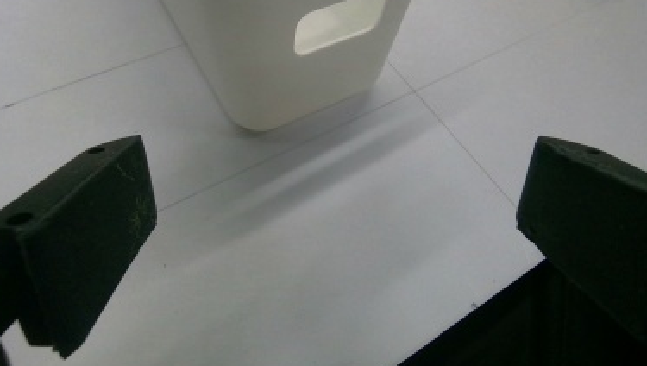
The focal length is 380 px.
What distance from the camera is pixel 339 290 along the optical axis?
0.527 feet

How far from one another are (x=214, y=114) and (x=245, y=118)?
0.029 meters

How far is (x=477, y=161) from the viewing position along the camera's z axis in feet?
0.652

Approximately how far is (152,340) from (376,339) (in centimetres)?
8.9

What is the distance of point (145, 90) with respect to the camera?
199 millimetres

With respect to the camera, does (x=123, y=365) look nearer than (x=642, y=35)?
Yes

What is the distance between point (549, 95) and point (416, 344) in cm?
16.8

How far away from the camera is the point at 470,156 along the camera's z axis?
0.656 ft

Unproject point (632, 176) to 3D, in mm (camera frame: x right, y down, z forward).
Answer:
(55, -1, 68)

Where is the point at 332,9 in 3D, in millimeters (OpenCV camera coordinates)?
(5, -107, 229)

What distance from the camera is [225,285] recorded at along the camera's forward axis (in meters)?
0.157

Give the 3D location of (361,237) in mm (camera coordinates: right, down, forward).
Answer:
(17, 25, 173)

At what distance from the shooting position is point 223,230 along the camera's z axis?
16.8cm

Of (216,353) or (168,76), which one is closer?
(216,353)

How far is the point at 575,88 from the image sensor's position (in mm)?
230

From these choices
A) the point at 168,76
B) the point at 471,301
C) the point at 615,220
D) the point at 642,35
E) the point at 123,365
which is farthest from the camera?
the point at 642,35

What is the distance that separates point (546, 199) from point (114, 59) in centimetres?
22.0

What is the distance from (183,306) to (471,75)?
0.201 metres

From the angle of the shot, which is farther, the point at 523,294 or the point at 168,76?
the point at 168,76

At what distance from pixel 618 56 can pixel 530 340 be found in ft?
0.662

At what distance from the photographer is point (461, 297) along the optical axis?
16.5cm

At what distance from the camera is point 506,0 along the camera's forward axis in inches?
10.30

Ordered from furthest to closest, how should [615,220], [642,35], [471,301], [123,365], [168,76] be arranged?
[642,35], [168,76], [471,301], [123,365], [615,220]
